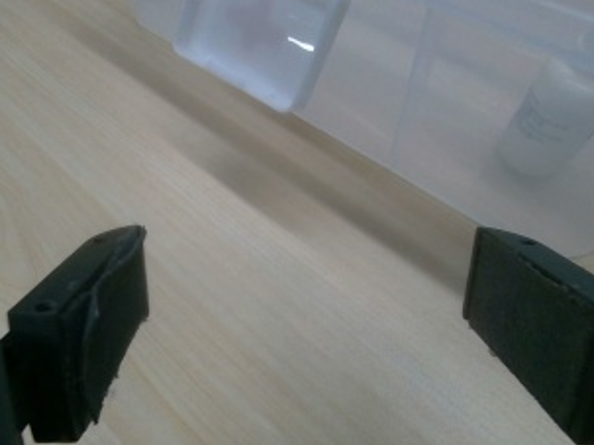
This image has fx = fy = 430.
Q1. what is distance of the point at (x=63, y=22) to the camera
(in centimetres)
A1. About 27.6 centimetres

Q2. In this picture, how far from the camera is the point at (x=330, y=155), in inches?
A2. About 8.5 inches

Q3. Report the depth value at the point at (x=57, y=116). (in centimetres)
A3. About 23.4 centimetres

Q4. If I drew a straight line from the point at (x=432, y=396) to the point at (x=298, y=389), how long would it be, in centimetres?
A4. About 4.9 centimetres

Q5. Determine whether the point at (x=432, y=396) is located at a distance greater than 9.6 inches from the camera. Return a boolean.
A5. False

